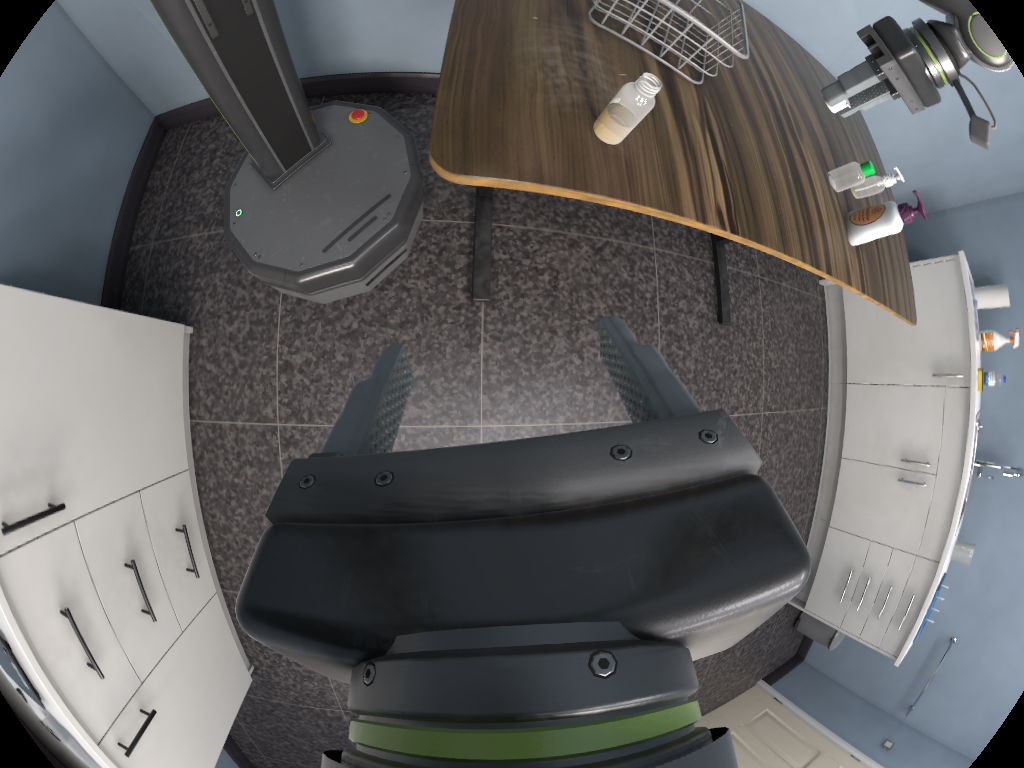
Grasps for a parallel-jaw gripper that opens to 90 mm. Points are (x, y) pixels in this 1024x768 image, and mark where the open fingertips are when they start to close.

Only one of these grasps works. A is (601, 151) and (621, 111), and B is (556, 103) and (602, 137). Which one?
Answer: A

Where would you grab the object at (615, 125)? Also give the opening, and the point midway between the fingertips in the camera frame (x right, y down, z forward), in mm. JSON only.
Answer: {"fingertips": [[587, 112], [632, 146]], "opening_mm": 53, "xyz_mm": [92, -239, 270]}

